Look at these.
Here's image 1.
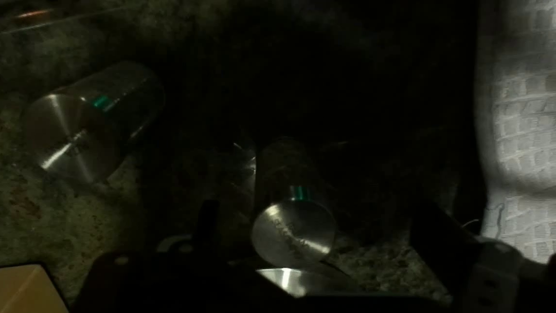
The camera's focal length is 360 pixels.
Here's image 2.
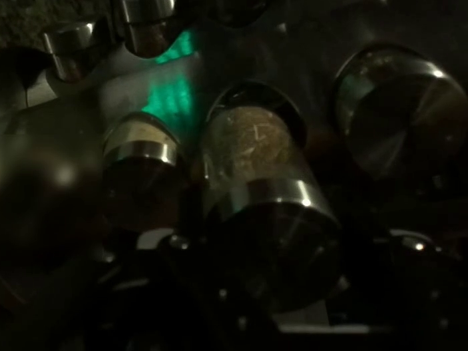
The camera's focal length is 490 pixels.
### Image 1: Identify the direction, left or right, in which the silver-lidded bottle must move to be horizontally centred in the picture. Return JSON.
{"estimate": "right"}

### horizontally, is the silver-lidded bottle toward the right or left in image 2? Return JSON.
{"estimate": "left"}

